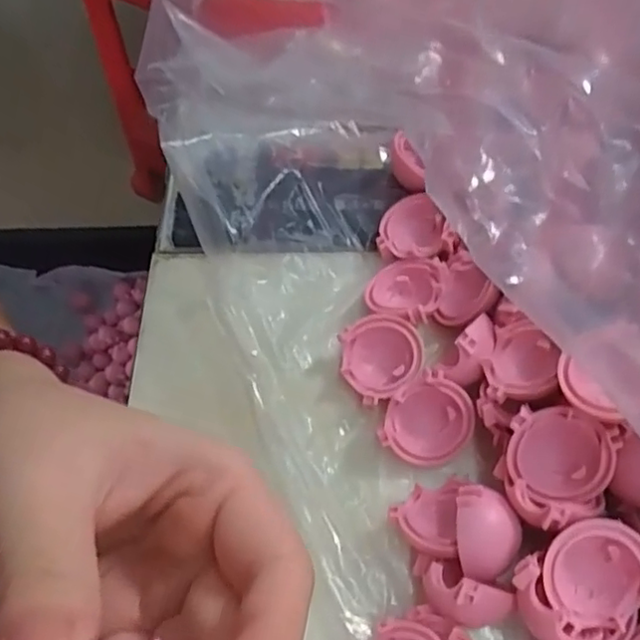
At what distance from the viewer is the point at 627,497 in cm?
17.5

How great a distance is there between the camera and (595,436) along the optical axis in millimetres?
173

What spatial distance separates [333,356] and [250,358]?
0.03 meters

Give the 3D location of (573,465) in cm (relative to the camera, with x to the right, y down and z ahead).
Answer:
(7.6, 4.5, 17.9)

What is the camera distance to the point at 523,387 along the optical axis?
187 mm

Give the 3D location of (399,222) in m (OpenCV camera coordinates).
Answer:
(0.032, -0.035, 0.254)

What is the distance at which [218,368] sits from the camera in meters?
0.23

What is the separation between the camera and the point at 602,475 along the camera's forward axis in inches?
6.78

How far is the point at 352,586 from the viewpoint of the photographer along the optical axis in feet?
0.62

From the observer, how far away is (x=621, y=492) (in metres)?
0.17

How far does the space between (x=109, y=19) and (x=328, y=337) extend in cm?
92.6

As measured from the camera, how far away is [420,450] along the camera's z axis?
0.683ft

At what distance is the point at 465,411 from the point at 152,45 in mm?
160

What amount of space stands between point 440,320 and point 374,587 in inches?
3.87

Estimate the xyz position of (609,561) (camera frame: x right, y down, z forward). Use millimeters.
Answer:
(81, 68, 163)

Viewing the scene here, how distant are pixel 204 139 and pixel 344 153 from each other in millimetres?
65

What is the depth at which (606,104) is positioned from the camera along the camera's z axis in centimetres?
21.5

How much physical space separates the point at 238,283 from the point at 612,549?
0.523 ft
